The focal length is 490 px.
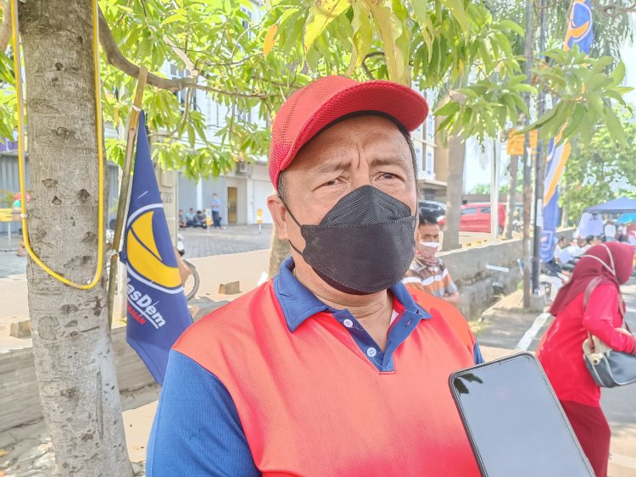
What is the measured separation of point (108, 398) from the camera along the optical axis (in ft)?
6.59

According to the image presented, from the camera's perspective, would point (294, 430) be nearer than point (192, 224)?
Yes

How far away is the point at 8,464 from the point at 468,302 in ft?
23.4

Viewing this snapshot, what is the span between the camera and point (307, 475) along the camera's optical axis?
99 centimetres

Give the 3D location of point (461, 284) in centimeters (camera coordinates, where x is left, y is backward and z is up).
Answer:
(-264, -898, -84)

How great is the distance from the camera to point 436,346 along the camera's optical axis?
4.49ft

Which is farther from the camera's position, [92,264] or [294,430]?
[92,264]

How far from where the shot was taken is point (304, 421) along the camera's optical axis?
1.05 meters

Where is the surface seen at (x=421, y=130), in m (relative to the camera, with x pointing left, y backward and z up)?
(-8.23, -39.12, 8.60)

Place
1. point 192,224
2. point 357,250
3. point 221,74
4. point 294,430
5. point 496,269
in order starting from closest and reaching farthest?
point 294,430, point 357,250, point 221,74, point 496,269, point 192,224

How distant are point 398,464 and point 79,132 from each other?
1.58 m

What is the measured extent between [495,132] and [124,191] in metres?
1.77

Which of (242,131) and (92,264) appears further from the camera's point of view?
(242,131)

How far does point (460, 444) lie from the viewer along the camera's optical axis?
117cm

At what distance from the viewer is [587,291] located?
301 centimetres

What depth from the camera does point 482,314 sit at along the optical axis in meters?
8.73

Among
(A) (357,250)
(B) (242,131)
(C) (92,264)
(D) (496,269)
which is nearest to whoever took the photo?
(A) (357,250)

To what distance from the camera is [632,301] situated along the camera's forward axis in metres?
10.6

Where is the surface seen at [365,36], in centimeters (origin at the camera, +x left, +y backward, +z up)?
(-13, -134, 55)

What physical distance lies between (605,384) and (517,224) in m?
24.0

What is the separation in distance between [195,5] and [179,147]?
4.94ft

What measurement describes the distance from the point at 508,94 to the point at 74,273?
6.77 ft

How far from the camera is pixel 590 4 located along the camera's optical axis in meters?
9.16
